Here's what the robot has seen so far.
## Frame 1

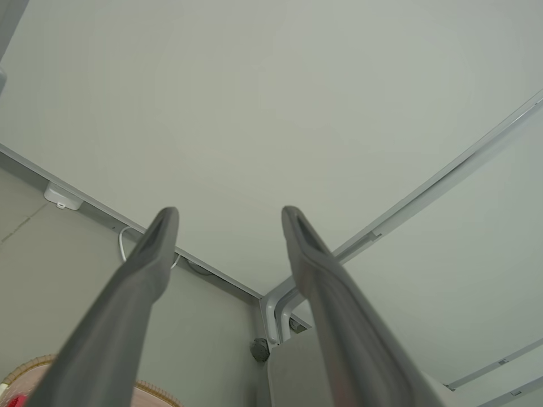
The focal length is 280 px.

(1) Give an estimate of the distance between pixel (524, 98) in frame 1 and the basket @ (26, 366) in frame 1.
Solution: 1.121 m
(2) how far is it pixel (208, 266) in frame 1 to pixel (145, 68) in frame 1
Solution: 0.590 m
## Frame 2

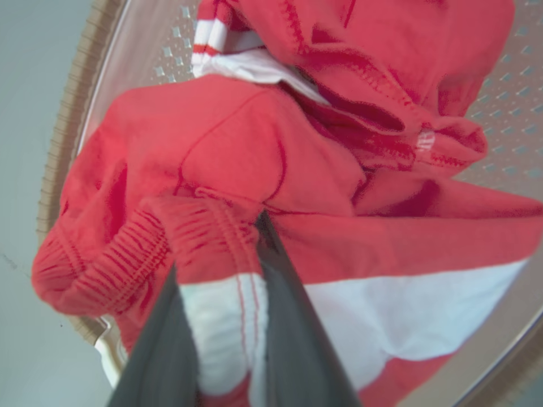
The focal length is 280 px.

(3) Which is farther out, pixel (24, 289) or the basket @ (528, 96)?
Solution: pixel (24, 289)
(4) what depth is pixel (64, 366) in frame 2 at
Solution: 0.367 m
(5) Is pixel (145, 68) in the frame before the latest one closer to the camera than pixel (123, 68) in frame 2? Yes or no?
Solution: no
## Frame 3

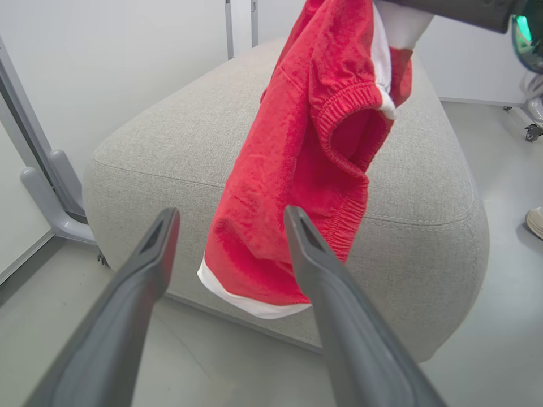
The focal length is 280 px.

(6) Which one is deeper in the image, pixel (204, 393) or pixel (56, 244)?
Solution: pixel (56, 244)
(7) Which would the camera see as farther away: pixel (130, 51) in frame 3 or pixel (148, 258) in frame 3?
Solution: pixel (130, 51) in frame 3
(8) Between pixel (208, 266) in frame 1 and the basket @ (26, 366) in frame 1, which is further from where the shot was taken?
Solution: pixel (208, 266) in frame 1
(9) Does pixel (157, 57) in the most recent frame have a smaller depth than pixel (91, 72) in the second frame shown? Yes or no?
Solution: no
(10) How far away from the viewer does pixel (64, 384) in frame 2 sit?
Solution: 0.374 m
